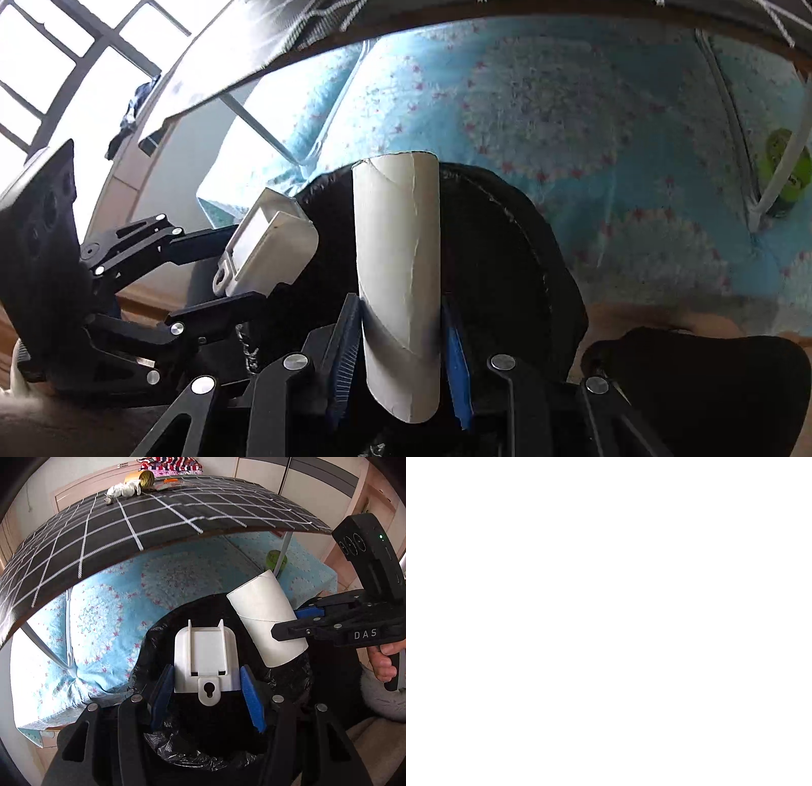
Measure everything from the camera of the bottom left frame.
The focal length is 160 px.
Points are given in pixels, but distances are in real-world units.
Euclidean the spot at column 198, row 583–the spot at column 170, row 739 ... 37.9 centimeters.
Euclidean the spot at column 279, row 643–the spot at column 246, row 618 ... 4.5 centimeters.
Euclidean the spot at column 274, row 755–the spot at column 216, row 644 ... 8.9 centimeters.
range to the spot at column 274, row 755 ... 4.1 centimeters.
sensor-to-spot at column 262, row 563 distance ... 52.6 centimeters.
